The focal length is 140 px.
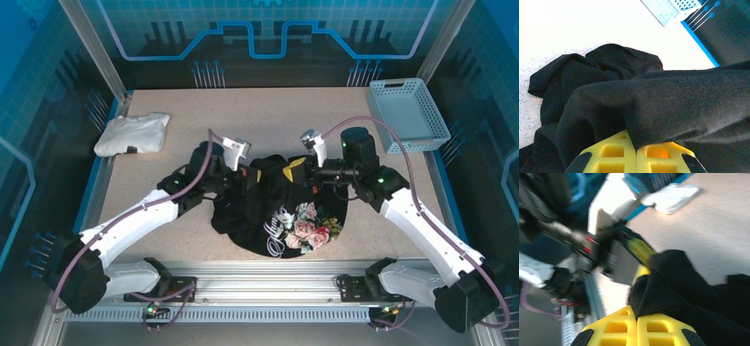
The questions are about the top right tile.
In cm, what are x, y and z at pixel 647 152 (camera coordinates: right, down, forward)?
(0.6, 3.1, 6.6)

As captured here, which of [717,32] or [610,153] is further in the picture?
[717,32]

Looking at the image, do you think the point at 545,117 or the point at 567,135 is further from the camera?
the point at 545,117

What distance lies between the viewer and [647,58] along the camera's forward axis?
397 millimetres

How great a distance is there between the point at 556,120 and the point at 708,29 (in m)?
0.661

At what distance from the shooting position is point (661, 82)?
70 mm

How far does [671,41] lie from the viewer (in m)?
0.515

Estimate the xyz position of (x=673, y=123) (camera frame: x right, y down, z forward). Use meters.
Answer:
(0.017, 0.017, 0.063)

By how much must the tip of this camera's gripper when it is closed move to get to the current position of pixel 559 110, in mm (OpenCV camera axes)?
(-119, 3, 125)

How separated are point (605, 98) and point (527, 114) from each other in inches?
8.64

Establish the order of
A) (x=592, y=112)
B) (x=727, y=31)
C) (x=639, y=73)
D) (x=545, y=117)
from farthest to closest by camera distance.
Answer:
1. (x=727, y=31)
2. (x=639, y=73)
3. (x=545, y=117)
4. (x=592, y=112)

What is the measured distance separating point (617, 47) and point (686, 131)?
32.1 centimetres

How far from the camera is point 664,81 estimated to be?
0.231 ft

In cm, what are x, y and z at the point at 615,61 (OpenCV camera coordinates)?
(-4.5, -5.8, 33.0)

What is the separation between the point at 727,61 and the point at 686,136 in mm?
667

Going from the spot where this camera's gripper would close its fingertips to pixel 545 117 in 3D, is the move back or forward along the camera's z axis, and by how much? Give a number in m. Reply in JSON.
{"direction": "forward", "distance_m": 0.124}

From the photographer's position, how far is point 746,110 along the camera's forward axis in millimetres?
66

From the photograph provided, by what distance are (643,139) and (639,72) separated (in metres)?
0.288

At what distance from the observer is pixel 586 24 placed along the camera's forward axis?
0.361 meters

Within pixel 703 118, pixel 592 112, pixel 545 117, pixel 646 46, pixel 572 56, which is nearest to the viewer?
pixel 703 118

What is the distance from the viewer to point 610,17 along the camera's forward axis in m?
0.416

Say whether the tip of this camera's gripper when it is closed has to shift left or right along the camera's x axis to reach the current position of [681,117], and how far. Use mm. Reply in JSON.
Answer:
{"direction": "right", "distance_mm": 20}

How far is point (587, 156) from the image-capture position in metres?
0.060

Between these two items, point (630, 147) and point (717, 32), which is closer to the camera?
point (630, 147)

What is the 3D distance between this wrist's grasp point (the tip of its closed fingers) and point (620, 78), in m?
0.205

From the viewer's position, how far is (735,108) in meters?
0.064

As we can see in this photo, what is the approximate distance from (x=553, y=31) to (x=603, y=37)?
4.49 inches
